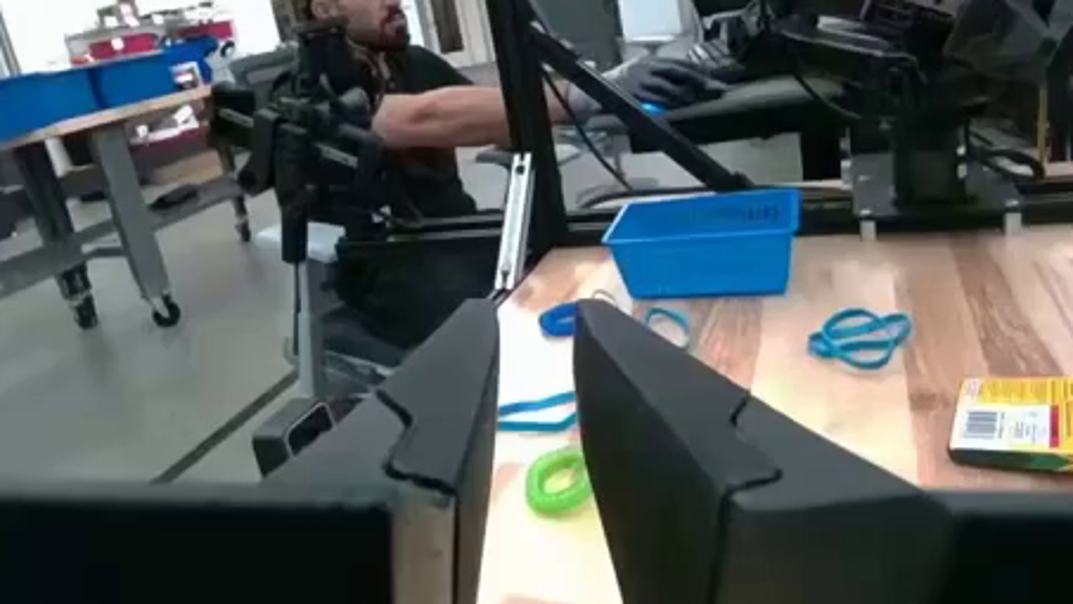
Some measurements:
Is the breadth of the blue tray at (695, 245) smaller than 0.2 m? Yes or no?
yes

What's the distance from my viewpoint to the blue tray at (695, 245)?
around 62.0 cm

